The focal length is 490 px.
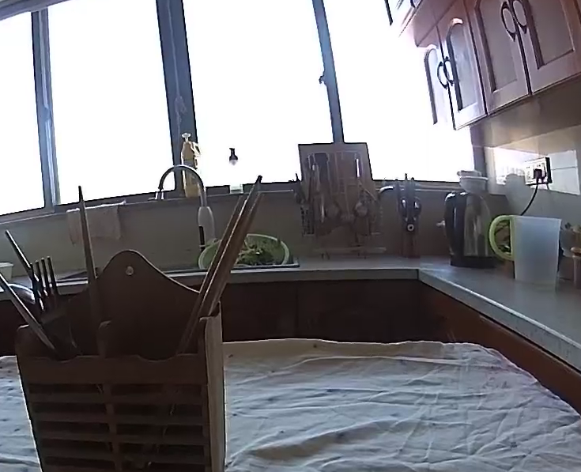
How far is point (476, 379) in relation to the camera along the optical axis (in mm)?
564

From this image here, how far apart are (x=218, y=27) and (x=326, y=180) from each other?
0.951 metres

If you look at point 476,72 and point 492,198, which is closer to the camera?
point 476,72

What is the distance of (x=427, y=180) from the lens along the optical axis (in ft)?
6.849

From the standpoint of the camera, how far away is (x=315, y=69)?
2.106 metres

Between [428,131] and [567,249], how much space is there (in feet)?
3.212

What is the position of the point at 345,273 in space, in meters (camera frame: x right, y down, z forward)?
(0.154, 0.102, 1.377)

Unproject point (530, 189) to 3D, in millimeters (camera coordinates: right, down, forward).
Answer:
(901, -225, 1668)

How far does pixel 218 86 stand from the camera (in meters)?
2.103

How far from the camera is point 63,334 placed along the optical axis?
348 mm

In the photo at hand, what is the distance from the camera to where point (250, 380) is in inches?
22.96

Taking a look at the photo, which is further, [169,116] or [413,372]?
[169,116]

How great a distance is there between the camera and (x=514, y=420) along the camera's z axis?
445mm

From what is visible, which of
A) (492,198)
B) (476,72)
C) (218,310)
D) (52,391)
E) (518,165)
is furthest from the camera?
(492,198)

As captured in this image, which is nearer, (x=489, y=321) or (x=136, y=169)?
(x=489, y=321)

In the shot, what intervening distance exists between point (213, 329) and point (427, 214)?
156.5 centimetres

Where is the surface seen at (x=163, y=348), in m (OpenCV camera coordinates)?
(-0.099, 0.087, 0.362)

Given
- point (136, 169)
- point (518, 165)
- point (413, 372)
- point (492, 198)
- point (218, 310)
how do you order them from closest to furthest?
point (218, 310) → point (413, 372) → point (518, 165) → point (492, 198) → point (136, 169)

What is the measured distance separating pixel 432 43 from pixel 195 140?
1.086 m

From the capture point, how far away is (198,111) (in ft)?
6.886

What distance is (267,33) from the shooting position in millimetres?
2109

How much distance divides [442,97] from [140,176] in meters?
1.323

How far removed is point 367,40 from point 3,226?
184.8 centimetres
